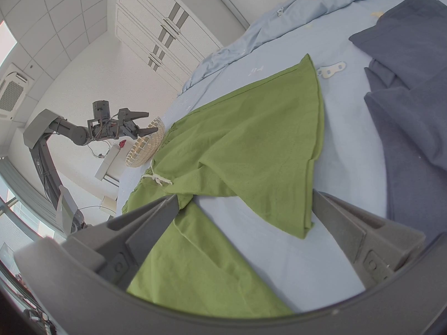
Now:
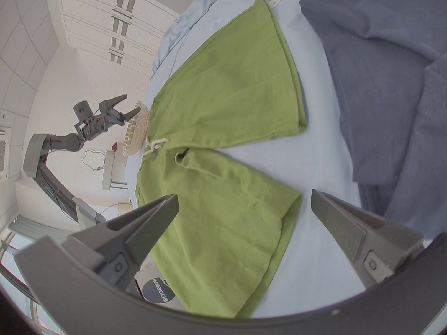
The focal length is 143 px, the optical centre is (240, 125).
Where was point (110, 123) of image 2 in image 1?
[123, 134]
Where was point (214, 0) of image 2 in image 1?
[260, 44]
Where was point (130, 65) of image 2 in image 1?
[164, 75]
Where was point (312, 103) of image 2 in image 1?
hidden
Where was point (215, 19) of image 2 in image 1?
[257, 65]
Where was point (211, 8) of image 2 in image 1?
[255, 51]
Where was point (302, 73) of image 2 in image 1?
[351, 187]
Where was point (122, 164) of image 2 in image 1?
[123, 162]
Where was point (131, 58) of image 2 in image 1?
[167, 70]
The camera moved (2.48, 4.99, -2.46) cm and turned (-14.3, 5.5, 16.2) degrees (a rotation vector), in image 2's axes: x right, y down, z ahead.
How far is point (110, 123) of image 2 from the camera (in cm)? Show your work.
Match in image 1: (123, 134)
Lens distortion: too large to triangulate
Depth by eye ≈ 37.0 cm
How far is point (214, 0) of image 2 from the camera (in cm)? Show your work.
Match in image 1: (260, 44)
Lens distortion: too large to triangulate
Depth by eye ≈ 46.0 cm
